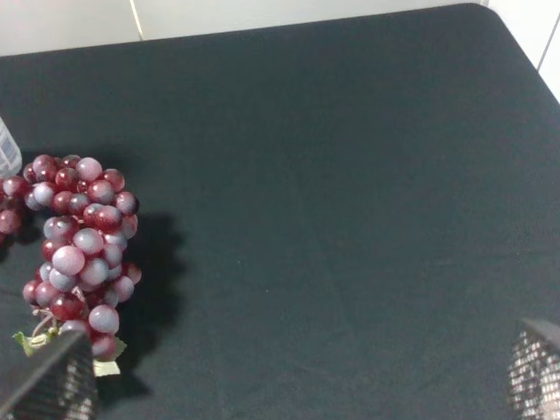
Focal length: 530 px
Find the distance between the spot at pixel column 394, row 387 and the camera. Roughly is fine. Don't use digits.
thirty-five centimetres
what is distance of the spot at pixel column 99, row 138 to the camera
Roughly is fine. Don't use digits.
fifty-three centimetres
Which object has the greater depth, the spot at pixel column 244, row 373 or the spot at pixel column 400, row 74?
the spot at pixel column 400, row 74
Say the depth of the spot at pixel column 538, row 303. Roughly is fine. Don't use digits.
thirty-nine centimetres
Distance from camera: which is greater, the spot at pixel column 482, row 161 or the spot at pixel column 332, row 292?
the spot at pixel column 482, row 161
